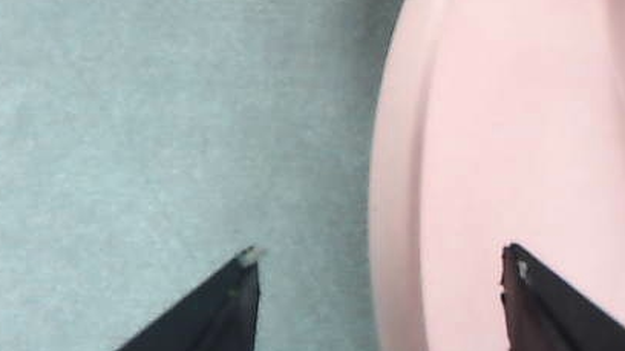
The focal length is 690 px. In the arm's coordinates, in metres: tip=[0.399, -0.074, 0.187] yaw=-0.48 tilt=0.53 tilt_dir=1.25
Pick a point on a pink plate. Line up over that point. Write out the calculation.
Pink plate: pixel (569, 109)
Going straight down, the gripper lands at: (386, 269)
Gap right in the image ≈ 0.049 m
Gap up in the image ≈ 0.044 m
Image right, in the arm's axes = (cos(yaw), sin(yaw)) = (cos(-0.48), sin(-0.48)) = (0.887, -0.462)
Image up, in the arm's axes = (-sin(yaw), cos(yaw)) = (0.462, 0.887)
Move = gap right · image right + gap up · image up = 0.049 · (0.887, -0.462) + 0.044 · (0.462, 0.887) = (0.064, 0.016) m
Goal = tip + move = (0.399, -0.074) + (0.064, 0.016) = (0.463, -0.058) m
Length of the move = √(0.064² + 0.016²) = 0.066 m
Lined up before moving (within 0.02 m)? 0.066 ≥ 0.02, so no
